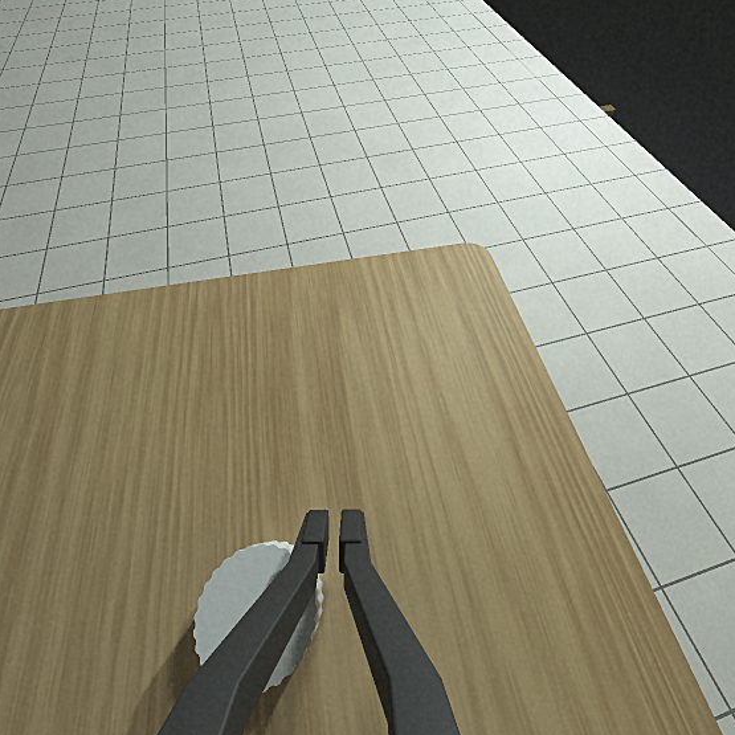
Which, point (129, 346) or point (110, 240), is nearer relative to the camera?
point (129, 346)

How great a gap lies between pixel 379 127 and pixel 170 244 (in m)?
0.232

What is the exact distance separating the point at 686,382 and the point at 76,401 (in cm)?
37.7

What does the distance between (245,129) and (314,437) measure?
324 mm

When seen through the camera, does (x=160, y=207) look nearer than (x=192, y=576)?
No

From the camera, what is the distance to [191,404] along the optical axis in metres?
0.191

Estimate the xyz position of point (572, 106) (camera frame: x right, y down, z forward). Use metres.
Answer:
(0.218, -0.277, 0.337)

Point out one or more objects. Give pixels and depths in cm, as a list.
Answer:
- cap (241, 592): 13.2 cm

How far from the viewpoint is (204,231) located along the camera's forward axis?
25.6 cm

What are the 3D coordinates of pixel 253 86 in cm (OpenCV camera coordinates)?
(-12.6, -31.3, 35.3)

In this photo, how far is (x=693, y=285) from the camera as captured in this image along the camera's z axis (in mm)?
233

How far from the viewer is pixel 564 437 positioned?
18.3cm

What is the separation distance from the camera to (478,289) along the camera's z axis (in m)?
0.229

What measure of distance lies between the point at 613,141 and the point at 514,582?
399 mm

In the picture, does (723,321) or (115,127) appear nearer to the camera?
(723,321)

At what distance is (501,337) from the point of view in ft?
0.696

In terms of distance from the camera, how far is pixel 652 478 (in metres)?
0.174

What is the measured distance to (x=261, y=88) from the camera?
1.155ft
